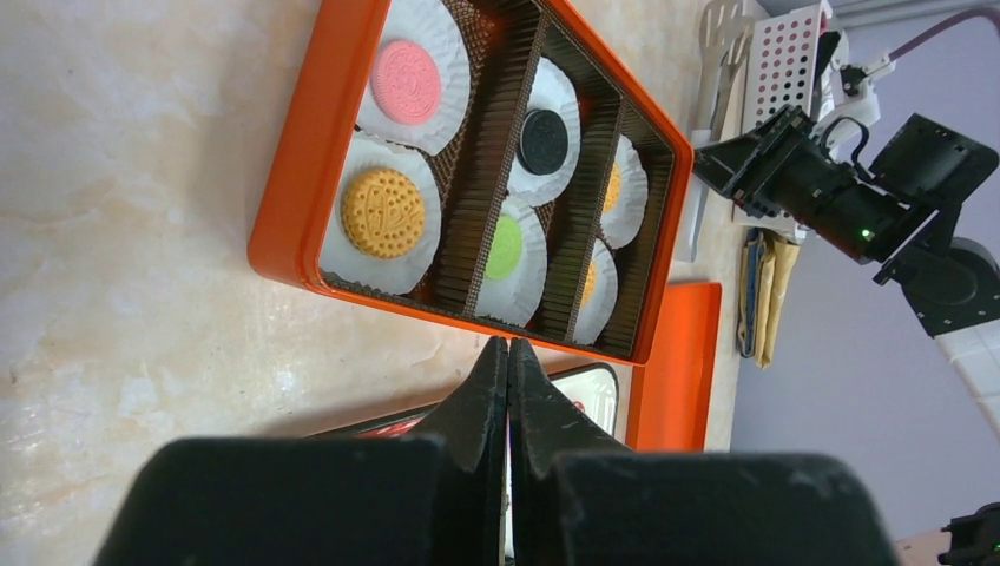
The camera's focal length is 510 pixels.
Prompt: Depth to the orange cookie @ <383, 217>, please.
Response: Approximately 27 cm.

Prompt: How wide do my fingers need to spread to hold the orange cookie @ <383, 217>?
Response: Probably around 5 cm.

